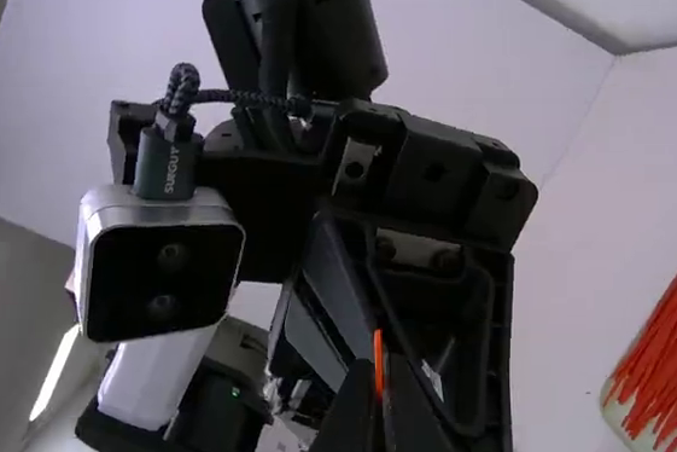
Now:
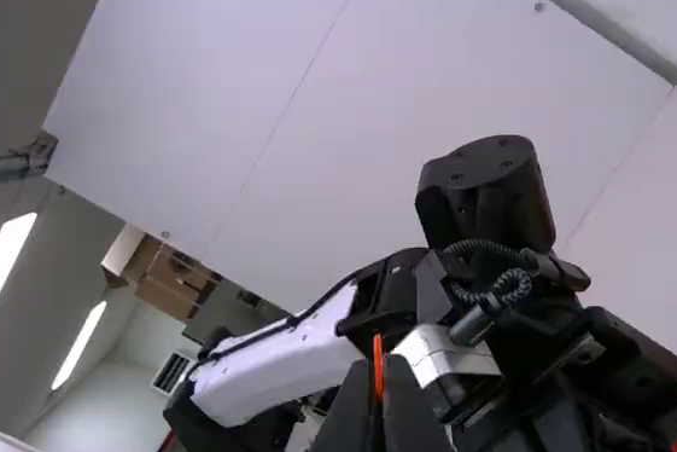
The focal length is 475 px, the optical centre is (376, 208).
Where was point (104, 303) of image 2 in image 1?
[76, 327]
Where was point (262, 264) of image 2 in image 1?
hidden
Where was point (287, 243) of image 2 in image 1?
hidden
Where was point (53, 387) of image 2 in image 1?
[31, 418]
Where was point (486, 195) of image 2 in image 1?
moved
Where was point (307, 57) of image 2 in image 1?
hidden
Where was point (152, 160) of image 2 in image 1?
[84, 176]
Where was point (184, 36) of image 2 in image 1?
[103, 43]
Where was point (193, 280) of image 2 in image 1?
hidden
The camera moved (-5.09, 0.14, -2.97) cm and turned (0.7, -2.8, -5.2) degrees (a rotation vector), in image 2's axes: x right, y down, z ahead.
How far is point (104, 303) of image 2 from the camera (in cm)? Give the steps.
Match in image 1: (76, 327)
Lens distortion: small
With the camera's turn undone = (76, 327) rotated by (-0.7, 2.8, 5.2) degrees = (97, 304)
Shift in x = 97 - 104 = -7 px, too small to triangulate
Estimated depth: about 469.2 cm
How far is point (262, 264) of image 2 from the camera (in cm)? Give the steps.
Match in image 1: hidden, so can't triangulate
Estimated depth: about 94.7 cm
